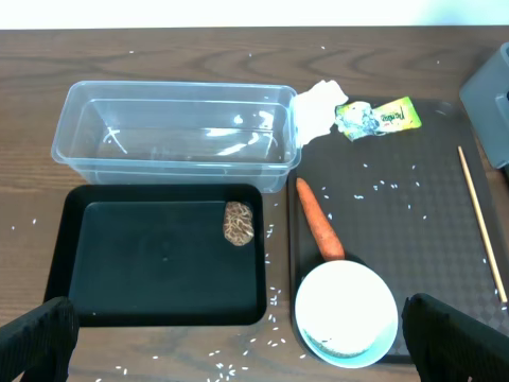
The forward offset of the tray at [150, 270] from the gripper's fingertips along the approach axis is 0.302 m.
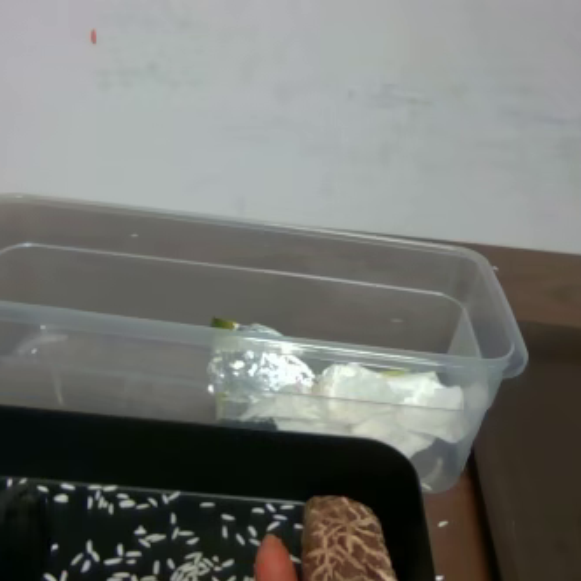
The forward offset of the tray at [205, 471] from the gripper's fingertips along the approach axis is 0.155 m.
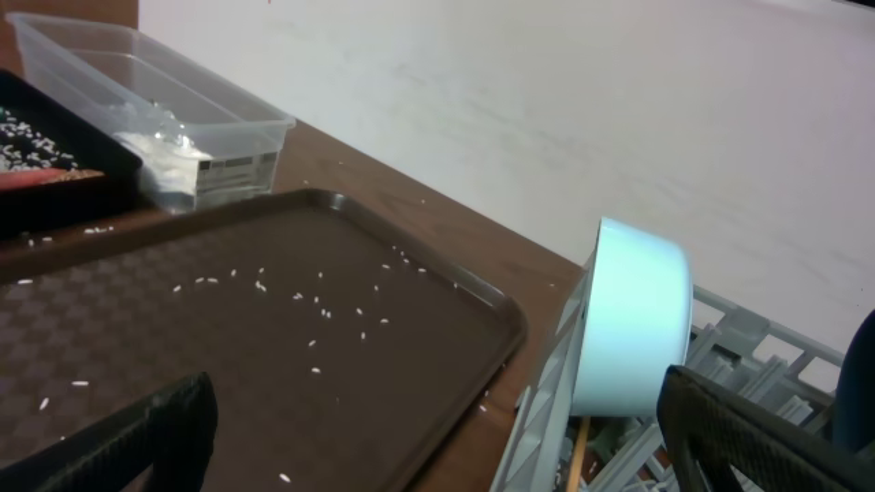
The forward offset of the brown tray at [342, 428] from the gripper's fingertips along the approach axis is 0.135 m.
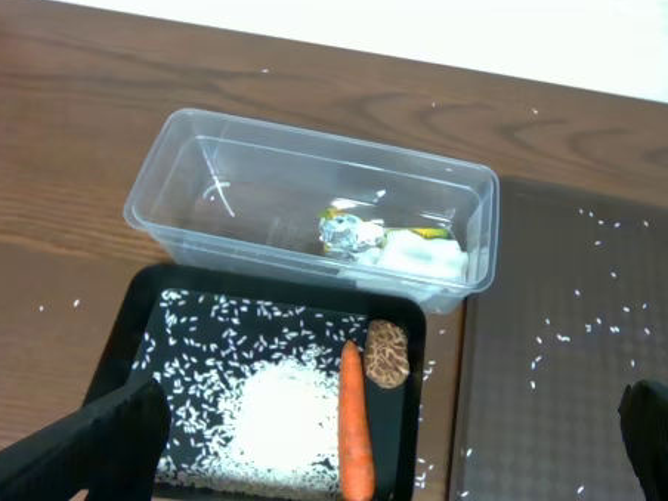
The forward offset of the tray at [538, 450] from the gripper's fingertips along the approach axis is 0.239 m.
